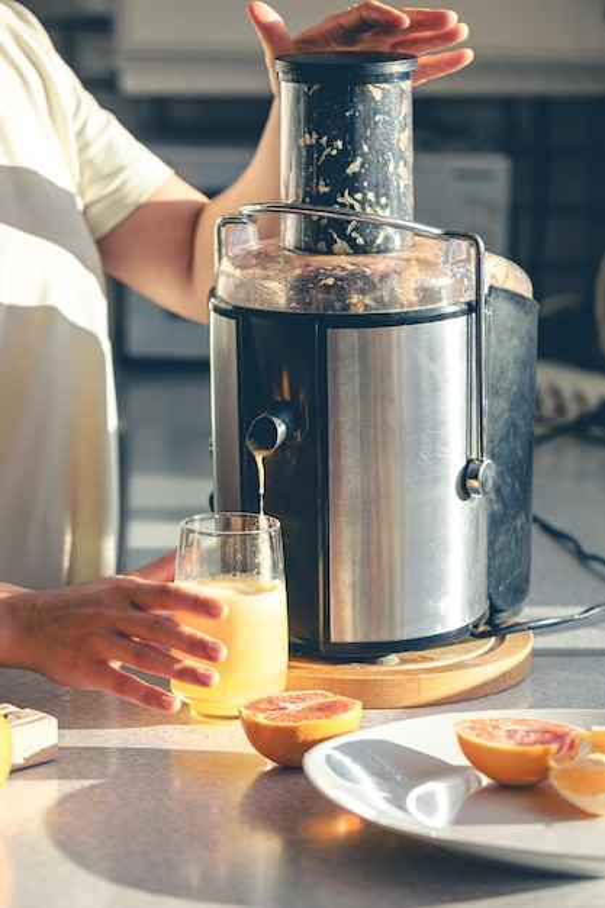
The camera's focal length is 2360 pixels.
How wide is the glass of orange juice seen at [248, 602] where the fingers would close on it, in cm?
6 cm
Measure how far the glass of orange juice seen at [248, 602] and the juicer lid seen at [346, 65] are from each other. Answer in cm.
36 cm
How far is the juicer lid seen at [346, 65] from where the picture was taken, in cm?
155 cm
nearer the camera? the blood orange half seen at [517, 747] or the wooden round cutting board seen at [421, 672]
the blood orange half
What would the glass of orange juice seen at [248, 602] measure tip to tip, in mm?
130 mm
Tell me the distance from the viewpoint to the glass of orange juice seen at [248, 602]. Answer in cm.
149 cm
